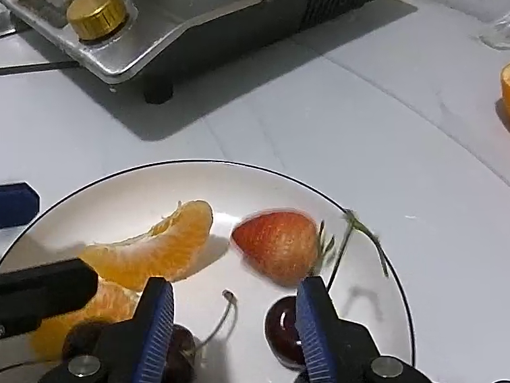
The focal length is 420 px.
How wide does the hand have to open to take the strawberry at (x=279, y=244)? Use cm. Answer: Approximately 3.8 cm.
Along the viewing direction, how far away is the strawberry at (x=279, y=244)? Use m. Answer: Maybe 0.181 m.
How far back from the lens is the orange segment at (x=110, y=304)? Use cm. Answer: That's 16.8 cm.
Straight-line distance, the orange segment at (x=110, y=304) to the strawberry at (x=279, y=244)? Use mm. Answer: 78 mm
